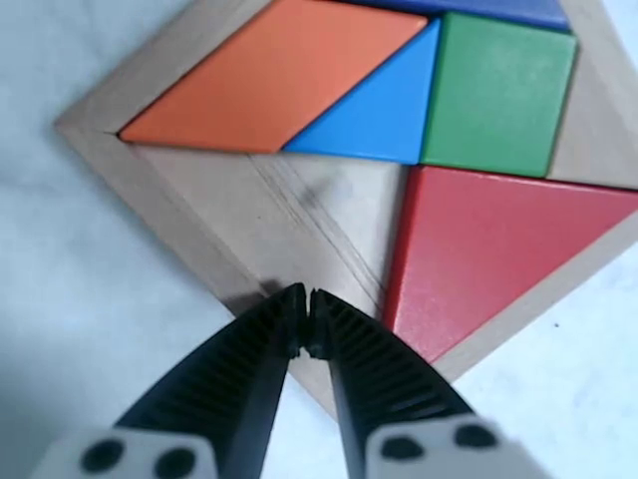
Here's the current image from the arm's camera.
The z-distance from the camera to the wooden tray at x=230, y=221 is 12.0 centimetres.
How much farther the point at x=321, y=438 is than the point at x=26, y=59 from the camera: 4.1 centimetres.
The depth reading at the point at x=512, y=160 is 12.7 centimetres.
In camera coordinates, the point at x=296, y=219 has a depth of 12.4 centimetres.
